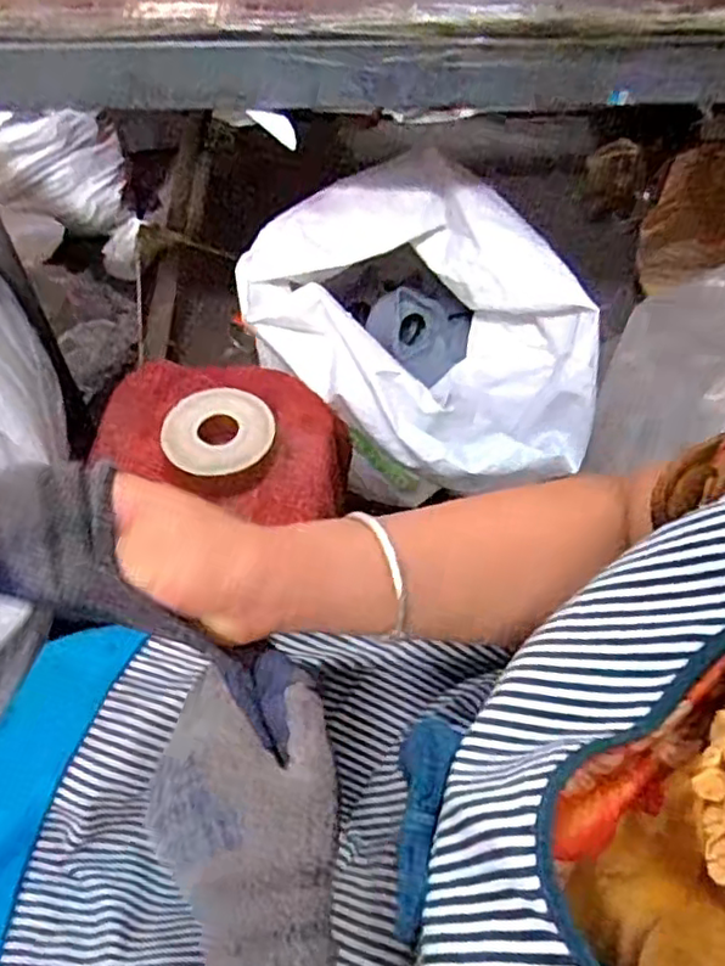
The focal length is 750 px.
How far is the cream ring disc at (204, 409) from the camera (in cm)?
67.3
